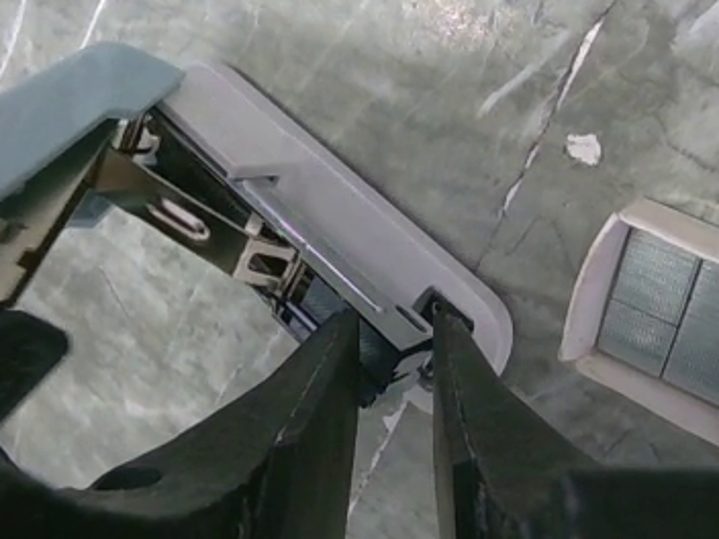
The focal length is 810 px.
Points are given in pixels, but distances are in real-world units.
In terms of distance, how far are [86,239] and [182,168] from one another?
106 millimetres

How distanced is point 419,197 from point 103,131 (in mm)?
64

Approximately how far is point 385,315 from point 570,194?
0.043 meters

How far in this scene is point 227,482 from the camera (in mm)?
75

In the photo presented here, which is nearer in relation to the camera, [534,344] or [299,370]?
[299,370]

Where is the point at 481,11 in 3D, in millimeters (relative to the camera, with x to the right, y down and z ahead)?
(23, -49, 148)

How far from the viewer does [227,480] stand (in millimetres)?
76

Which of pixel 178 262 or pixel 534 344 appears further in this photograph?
pixel 178 262

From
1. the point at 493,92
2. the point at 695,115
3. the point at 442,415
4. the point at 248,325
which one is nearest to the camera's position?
the point at 442,415

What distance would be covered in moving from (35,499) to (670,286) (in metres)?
0.116

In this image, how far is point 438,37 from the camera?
0.156 meters

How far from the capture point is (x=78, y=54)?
158 mm

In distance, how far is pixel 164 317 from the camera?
0.808 feet

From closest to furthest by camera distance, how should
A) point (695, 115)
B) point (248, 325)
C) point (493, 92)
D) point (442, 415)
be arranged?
point (442, 415), point (695, 115), point (493, 92), point (248, 325)

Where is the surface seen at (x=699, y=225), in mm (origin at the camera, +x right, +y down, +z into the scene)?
(56, -7, 128)

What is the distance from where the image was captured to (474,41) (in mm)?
151

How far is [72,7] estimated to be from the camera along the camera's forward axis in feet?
0.773

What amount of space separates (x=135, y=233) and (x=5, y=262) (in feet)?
0.409

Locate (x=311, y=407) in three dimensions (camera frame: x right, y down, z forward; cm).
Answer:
(-0.6, 1.6, 9.7)

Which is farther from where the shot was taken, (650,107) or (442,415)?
(650,107)

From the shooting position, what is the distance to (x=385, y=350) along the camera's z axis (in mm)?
158

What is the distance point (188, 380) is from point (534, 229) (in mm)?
132

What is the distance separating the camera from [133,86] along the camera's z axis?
0.525ft
